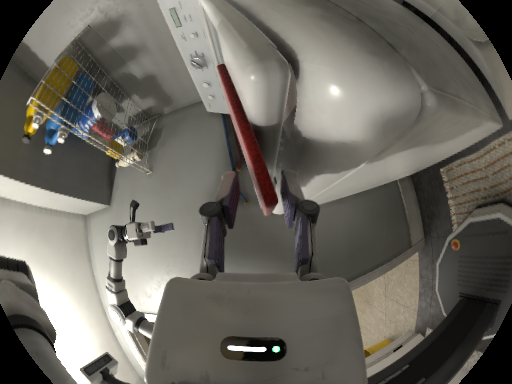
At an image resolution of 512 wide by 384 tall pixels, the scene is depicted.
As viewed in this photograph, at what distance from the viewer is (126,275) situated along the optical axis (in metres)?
0.706

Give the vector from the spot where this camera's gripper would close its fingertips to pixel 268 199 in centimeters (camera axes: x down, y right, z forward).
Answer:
(0.4, 0.4, -3.4)

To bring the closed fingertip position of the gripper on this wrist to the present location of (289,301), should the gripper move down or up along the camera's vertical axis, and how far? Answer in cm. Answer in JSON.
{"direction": "down", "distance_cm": 3.5}

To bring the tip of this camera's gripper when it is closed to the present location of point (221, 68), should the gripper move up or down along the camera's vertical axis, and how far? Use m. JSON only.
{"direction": "up", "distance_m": 0.119}

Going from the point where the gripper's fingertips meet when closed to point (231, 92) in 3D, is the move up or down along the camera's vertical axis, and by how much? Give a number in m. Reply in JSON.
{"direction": "up", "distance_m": 0.082}

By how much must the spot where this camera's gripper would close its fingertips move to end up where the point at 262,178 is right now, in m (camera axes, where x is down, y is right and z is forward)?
(-0.009, 0.001, -0.032)

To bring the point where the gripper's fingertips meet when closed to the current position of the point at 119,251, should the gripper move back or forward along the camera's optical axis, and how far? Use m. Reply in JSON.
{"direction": "forward", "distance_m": 0.275}

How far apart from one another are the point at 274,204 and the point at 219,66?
142mm

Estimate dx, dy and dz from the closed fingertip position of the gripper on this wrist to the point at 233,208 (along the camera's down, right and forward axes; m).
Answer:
(0.012, -0.020, -0.013)

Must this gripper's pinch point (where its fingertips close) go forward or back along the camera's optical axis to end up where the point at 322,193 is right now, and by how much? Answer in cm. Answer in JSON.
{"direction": "forward", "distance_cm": 14.7}

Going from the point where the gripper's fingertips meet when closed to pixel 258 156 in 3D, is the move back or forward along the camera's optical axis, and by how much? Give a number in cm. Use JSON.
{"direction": "back", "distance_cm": 2.8}

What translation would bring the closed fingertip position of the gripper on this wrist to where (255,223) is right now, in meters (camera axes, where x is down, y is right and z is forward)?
(0.141, -0.005, 0.609)

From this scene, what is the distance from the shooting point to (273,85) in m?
0.076

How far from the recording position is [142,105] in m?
0.754

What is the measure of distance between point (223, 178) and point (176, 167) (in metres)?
0.802

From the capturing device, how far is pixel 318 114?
84 mm

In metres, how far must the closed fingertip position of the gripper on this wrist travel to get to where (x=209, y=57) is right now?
0.611

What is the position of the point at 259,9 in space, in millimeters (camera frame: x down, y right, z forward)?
(-143, 3, 75)

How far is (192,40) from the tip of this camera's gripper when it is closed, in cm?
61.3
